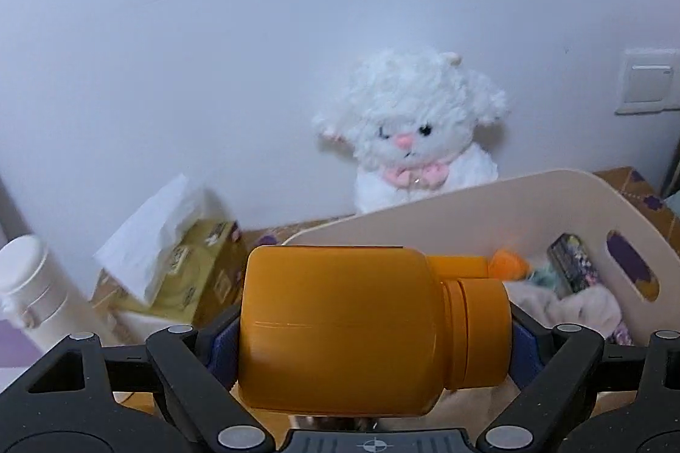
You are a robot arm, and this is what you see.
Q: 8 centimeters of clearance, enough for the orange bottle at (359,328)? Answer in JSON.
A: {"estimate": true}
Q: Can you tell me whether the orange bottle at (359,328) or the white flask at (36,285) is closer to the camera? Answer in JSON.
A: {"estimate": "orange bottle"}
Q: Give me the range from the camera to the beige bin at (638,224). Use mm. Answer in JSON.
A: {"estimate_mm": 326}
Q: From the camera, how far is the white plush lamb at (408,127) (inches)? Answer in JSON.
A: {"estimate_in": 14.4}
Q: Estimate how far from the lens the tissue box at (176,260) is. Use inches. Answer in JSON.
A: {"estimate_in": 16.1}
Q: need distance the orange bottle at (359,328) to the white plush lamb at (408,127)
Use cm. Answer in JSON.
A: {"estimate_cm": 27.1}
